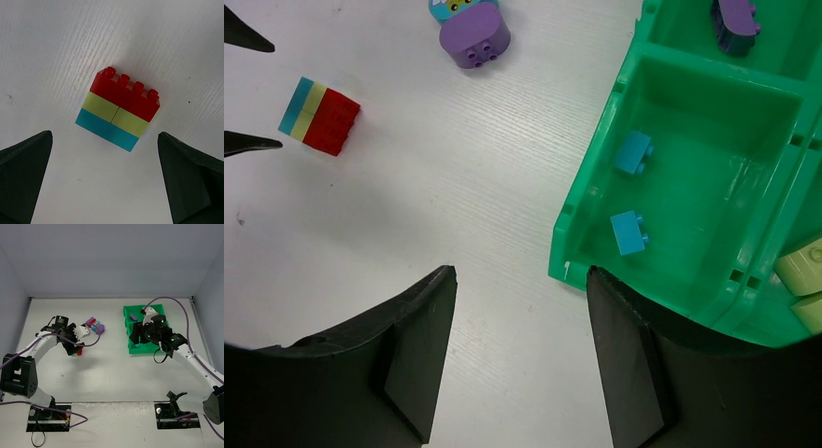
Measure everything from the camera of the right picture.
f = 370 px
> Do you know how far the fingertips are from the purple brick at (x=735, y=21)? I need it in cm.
27.1 centimetres
